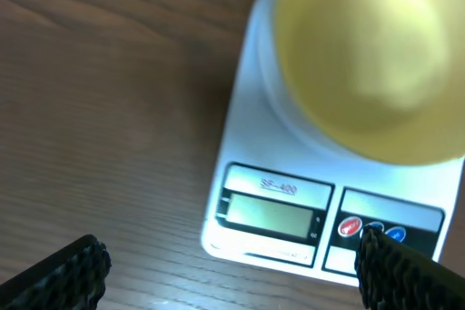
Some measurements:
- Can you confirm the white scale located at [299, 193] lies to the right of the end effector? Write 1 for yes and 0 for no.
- 1
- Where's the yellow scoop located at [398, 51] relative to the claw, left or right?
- Right
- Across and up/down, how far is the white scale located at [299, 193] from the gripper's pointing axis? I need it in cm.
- 4.2 centimetres right, then 3.3 centimetres down
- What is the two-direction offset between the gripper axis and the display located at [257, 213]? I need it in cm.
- 1.6 centimetres right, then 4.5 centimetres down
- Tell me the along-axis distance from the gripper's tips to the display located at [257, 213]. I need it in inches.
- Approximately 3.0 inches
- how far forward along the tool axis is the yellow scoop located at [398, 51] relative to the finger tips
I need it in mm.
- Approximately 104 millimetres
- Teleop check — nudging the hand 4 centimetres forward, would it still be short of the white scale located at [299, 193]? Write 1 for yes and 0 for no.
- 1
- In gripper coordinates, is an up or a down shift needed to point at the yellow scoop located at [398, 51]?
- Up
